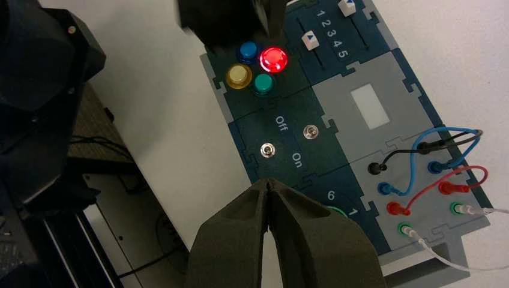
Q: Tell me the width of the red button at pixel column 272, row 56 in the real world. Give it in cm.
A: 3.3 cm
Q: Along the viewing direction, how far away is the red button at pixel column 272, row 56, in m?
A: 0.302 m
